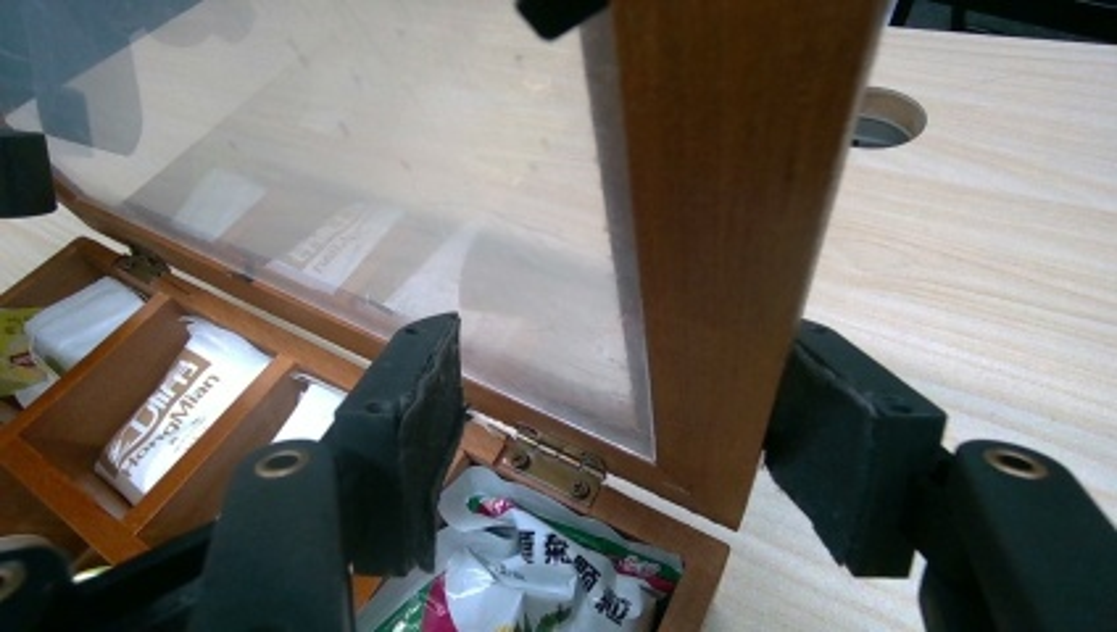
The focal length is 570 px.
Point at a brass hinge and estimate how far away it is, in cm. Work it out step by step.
Position in the image: (557, 467)
Opposite edges: (504, 446), (599, 485)
Span in the image = √((599 - 504)² + (485 - 446)²) = 103 px
Real span ≈ 2.5 cm
Distance = focal length × real span / span in the image = 570 × 2.5 / 103 = 13.8 cm
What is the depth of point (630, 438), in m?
0.101
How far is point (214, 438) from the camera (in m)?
0.153
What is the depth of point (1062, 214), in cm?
21.8
